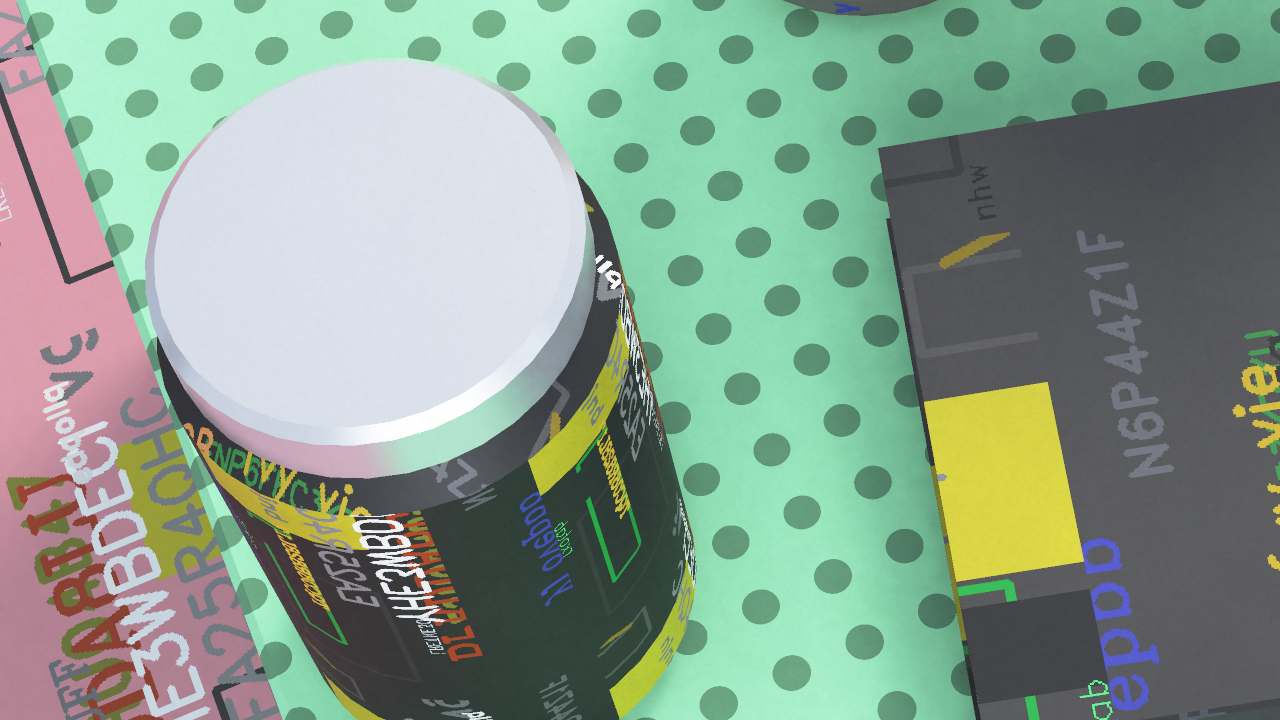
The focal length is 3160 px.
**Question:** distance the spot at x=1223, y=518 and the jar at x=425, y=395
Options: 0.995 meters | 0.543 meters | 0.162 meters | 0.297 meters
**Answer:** 0.162 meters

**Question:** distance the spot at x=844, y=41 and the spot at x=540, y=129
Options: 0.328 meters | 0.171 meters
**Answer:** 0.171 meters

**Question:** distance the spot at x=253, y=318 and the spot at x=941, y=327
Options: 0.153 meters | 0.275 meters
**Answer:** 0.153 meters

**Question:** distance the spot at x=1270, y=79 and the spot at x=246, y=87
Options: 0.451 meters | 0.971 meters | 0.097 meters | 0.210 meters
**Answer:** 0.210 meters

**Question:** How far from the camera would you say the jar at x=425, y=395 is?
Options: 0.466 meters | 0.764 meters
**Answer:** 0.466 meters

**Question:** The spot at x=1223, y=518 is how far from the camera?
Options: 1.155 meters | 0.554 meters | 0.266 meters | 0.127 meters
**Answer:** 0.554 meters

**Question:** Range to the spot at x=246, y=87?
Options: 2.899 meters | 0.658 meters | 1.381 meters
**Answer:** 0.658 meters

